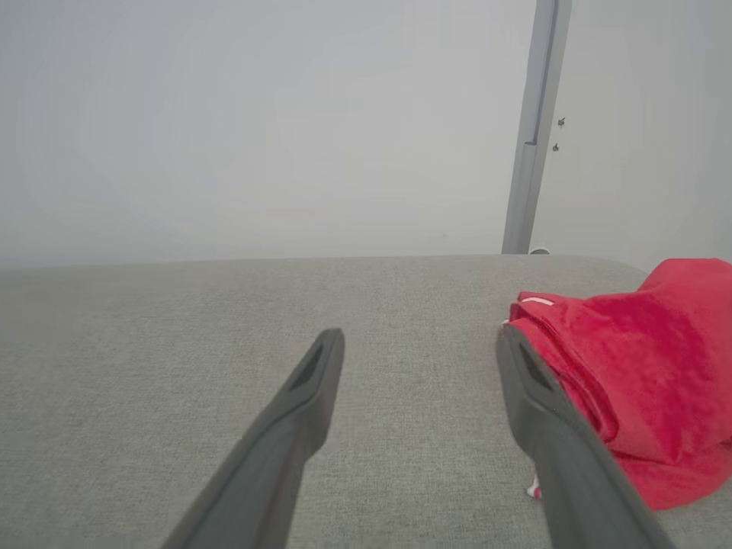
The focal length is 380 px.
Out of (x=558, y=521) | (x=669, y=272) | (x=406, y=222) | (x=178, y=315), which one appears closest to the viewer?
(x=558, y=521)

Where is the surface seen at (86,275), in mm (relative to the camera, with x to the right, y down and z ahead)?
(-316, 1, 460)

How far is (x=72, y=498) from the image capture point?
0.724 ft

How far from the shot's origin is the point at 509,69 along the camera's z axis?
511 mm

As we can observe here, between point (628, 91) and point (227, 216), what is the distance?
2.236ft

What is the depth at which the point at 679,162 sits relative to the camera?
2.025ft

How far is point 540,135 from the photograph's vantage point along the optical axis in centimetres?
59.5

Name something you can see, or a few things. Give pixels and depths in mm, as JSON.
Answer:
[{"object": "post", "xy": [534, 130], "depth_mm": 595}, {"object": "garment", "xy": [672, 374], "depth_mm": 210}]

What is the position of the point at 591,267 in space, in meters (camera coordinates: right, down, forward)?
(0.275, -0.009, 0.431)

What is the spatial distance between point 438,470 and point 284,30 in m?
0.527

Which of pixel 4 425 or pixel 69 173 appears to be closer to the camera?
pixel 4 425

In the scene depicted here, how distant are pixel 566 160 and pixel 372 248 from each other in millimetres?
373

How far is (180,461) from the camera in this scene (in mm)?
233

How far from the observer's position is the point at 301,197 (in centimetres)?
60.1

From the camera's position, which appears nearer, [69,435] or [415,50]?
[69,435]

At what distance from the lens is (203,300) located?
0.381 meters

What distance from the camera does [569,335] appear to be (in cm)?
23.9

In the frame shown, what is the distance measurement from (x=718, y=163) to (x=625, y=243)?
0.215m
